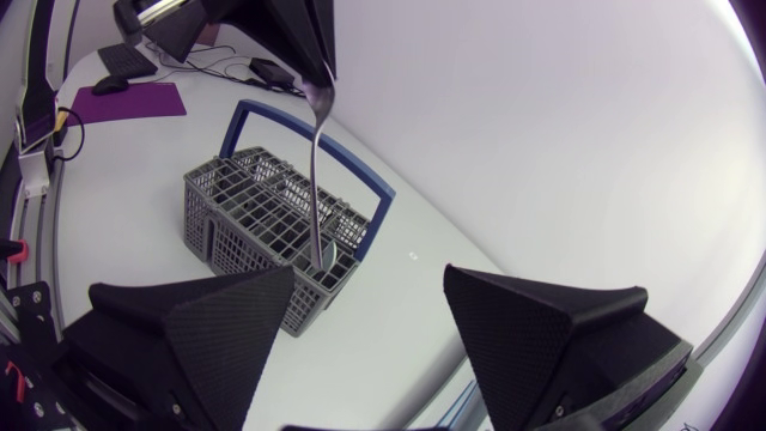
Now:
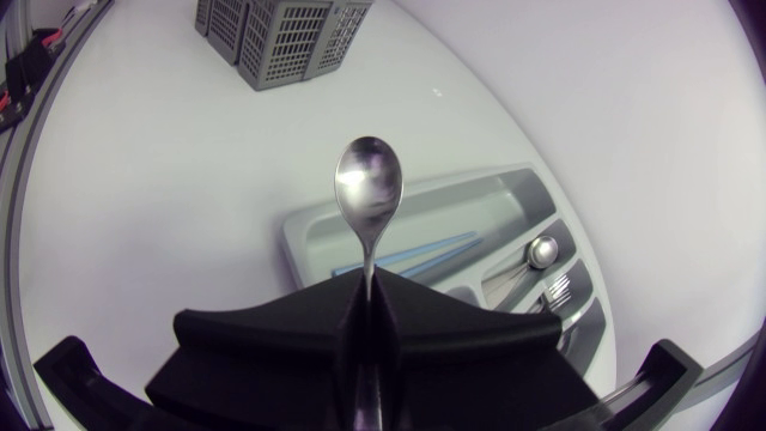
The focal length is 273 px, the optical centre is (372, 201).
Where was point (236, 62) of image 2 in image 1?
hidden
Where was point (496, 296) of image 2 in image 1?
hidden
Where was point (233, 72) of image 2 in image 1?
hidden
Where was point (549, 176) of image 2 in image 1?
hidden
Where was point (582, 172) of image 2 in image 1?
[534, 271]
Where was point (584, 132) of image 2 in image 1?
[533, 239]
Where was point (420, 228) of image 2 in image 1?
[443, 399]
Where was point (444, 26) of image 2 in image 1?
[394, 152]
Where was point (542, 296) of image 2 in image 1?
hidden
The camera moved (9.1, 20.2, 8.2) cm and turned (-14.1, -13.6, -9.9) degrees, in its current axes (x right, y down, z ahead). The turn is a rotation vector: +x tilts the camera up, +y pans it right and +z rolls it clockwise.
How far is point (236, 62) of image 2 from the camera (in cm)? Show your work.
Match in image 1: hidden, so can't triangulate
Estimated depth ≈ 27.3 cm
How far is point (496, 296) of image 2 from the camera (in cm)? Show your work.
Match in image 1: hidden, so can't triangulate
Estimated depth ≈ 25.9 cm
